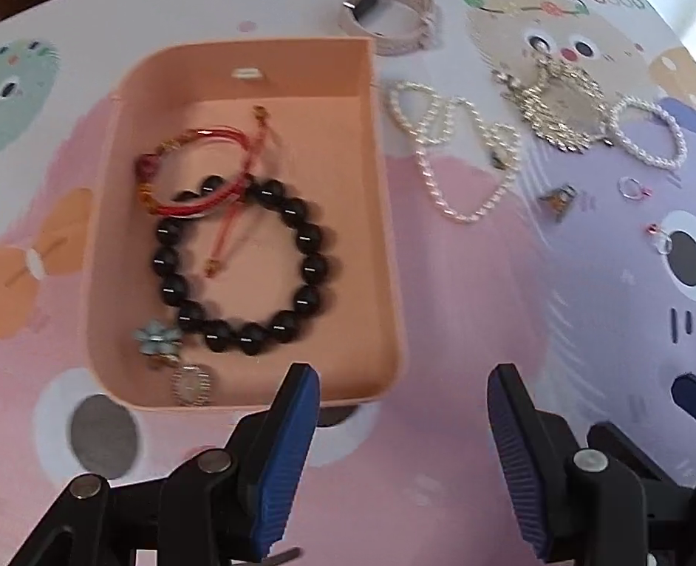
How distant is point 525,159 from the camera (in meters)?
0.26

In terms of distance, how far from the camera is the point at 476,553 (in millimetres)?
187

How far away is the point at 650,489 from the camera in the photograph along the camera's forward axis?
0.06 meters

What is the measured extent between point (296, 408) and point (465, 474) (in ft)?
0.42

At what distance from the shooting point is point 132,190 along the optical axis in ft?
0.69

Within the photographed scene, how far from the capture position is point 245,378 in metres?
0.20

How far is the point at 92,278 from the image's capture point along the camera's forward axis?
0.554 ft

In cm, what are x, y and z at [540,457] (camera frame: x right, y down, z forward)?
(3.6, 3.4, 7.7)

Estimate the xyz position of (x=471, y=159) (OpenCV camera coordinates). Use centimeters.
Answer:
(7.1, -7.2, 25.3)

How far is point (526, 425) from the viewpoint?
8.8 cm

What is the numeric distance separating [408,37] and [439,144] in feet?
0.26

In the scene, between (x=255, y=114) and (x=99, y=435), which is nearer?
(x=99, y=435)

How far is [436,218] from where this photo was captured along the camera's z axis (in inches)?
9.43

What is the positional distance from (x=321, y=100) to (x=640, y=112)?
0.806 ft

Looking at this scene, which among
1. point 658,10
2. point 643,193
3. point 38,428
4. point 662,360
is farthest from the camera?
point 658,10

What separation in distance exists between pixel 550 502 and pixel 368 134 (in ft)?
0.63

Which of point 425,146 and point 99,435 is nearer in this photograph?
point 99,435

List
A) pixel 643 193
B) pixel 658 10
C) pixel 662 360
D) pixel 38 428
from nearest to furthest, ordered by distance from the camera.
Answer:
pixel 38 428, pixel 662 360, pixel 643 193, pixel 658 10

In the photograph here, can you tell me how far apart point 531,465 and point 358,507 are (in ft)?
0.45

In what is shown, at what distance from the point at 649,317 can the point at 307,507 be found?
0.22 meters

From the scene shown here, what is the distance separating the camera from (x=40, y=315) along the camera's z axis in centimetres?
20.6

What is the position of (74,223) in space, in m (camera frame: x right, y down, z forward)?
(-0.155, -0.030, 0.222)

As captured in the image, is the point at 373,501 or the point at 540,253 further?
the point at 540,253
